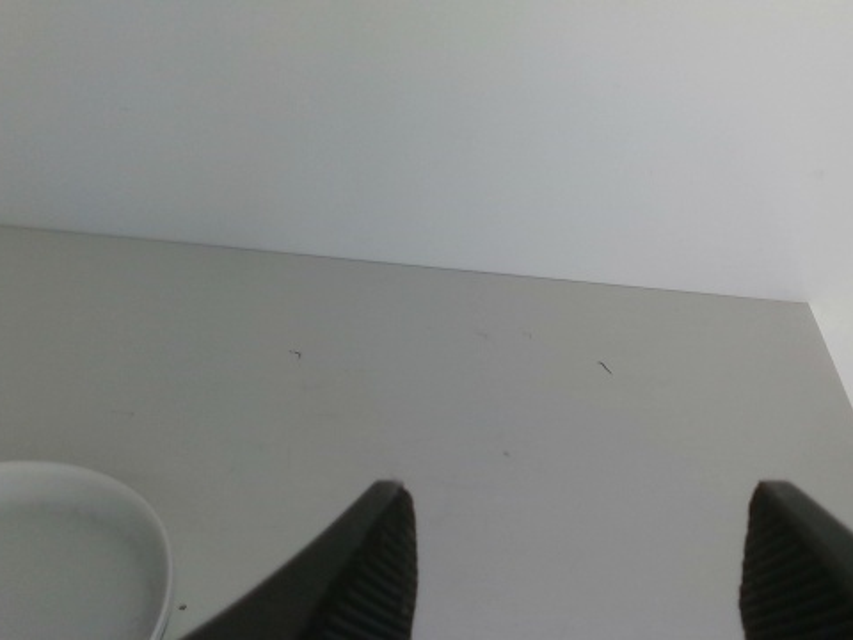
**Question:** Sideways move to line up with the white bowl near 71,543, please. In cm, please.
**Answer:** Should be 24 cm left.

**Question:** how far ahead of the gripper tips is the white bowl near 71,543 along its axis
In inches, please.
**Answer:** 9 in along the approach axis.

